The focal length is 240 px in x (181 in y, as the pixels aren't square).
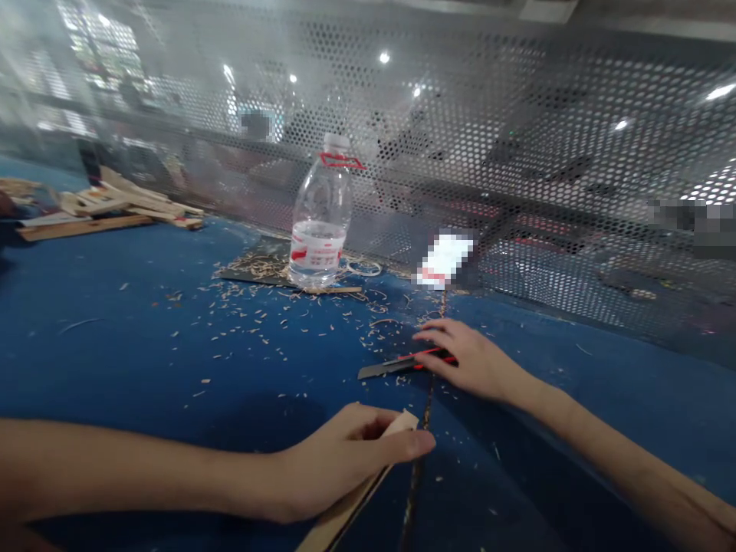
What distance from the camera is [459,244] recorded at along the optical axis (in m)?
0.53

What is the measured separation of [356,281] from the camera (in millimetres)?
509

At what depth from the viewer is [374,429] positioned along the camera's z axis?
0.20 meters

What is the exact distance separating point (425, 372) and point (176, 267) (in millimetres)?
512

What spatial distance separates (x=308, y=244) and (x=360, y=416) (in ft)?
0.99

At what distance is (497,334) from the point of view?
18.13 inches

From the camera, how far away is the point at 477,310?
516 mm

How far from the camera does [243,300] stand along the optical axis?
397 mm

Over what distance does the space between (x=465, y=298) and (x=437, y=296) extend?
0.223ft

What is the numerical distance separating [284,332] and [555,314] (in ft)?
2.03

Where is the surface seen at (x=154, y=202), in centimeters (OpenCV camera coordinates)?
(-58.7, -26.9, 63.3)

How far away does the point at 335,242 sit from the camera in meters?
0.40

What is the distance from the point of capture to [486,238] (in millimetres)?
491

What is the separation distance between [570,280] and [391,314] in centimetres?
74.6

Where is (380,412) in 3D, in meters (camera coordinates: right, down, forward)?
(0.010, 0.161, 0.210)

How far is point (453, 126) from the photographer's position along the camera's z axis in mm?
2287

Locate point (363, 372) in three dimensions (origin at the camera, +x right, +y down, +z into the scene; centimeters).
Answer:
(-0.7, 17.0, 31.3)

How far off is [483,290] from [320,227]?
1.464 feet

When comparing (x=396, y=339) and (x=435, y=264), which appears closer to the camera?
(x=396, y=339)
